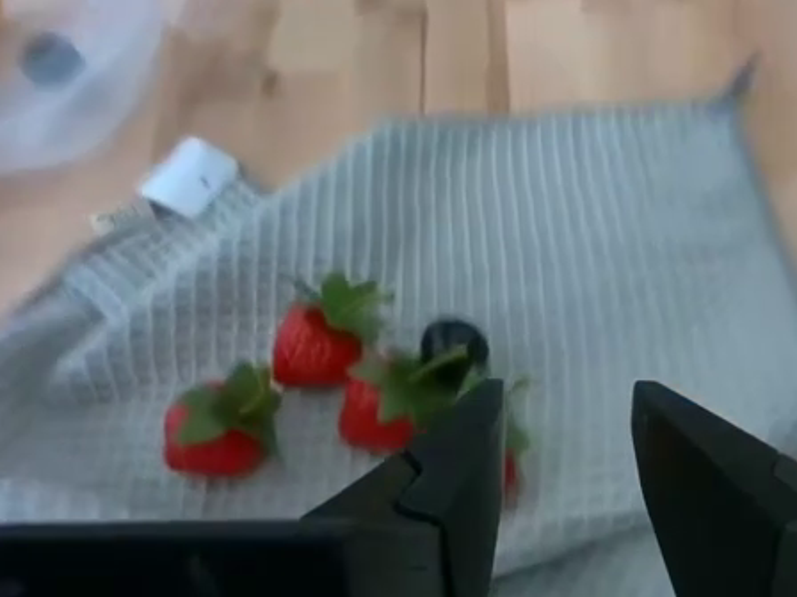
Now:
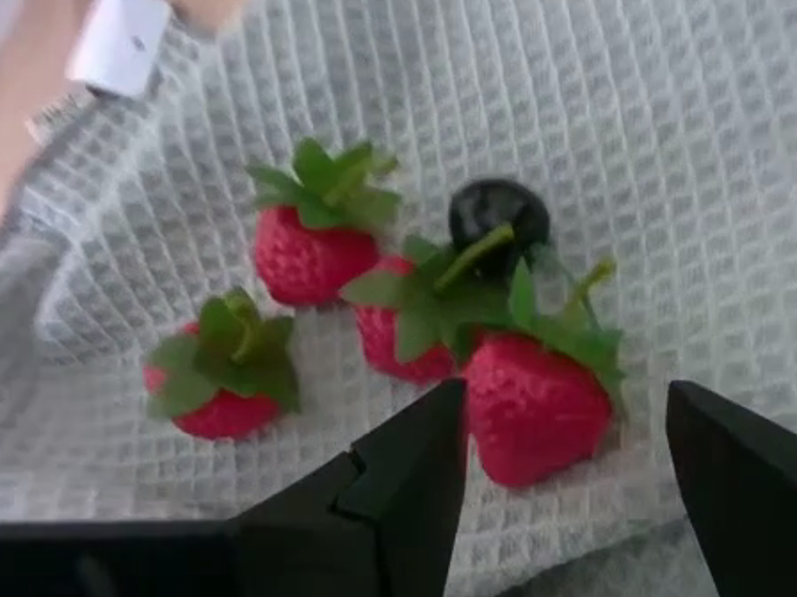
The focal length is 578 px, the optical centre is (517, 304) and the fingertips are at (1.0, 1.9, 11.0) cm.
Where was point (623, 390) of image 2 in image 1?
[525, 469]
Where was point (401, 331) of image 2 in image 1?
[382, 403]
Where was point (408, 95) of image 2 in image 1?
[402, 256]
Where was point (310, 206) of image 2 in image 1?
[329, 314]
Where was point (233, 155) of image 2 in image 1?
[267, 271]
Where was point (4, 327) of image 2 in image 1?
[21, 369]
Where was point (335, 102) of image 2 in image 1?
[352, 251]
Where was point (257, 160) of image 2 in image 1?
[283, 278]
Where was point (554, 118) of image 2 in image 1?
[500, 287]
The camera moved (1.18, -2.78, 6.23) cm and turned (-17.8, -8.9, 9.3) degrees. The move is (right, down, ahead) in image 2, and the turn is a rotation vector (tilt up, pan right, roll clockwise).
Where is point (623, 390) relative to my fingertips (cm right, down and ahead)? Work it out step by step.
Same point in image 1: (525, 469)
Lens distortion: small
Corrected for the turn = (525, 469) rotated by (17.8, 8.9, -9.3) degrees = (626, 276)
Parallax in y = 276 - 390 = -114 px
Pixels from centre = 276 - 304 = -28 px
Depth = (focal length * move down - pixels from centre * move ahead) / parallax = (578 * (-2.78) - (-28) * 6.23) / (-114) = (-1606.84 - (-174.44)) / (-114) = -1432.4 / (-114) = 12.6 cm
Right of the camera = (x - centre x) * depth / focal length = (623 - 517) * 12.6 / 578 = 2.3 cm
Down from the camera = (y - centre y) * depth / focal length = (390 - 304) * 12.6 / 578 = 1.9 cm
Offset = (right, down, depth) - fingertips = (2.3, 1.9, 12.6) - (1.0, 1.9, 11.0) = (1.3, 0.0, 1.6) cm
Would closing now pinch that exact spot? no
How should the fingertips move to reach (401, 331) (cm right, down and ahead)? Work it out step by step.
Same point in image 1: (382, 403)
Lens distortion: small
Corrected for the turn = (382, 403) rotated by (17.8, 8.9, -9.3) degrees = (478, 235)
Parallax in y = 235 - 331 = -96 px
Pixels from centre = 235 - 304 = -69 px
Depth = (focal length * move down - pixels from centre * move ahead) / parallax = (578 * (-2.78) - (-69) * 6.23) / (-96) = (-1606.84 - (-429.87)) / (-96) = -1176.97 / (-96) = 12.3 cm
Right of the camera = (x - centre x) * depth / focal length = (401 - 517) * 12.3 / 578 = -2.5 cm
Down from the camera = (y - centre y) * depth / focal length = (331 - 304) * 12.3 / 578 = 0.6 cm
Offset = (right, down, depth) - fingertips = (-2.5, 0.6, 12.3) - (1.0, 1.9, 11.0) = (-3.5, -1.3, 1.3) cm
Would closing now pinch that exact spot? no
